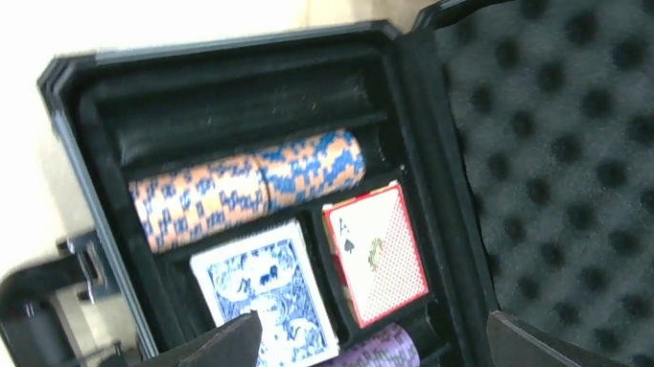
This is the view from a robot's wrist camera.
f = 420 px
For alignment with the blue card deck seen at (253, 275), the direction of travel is left.
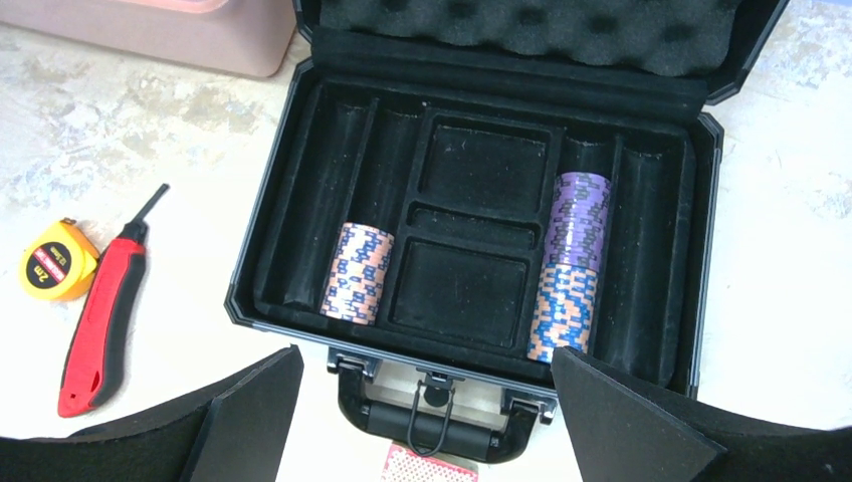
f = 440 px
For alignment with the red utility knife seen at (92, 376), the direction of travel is left.
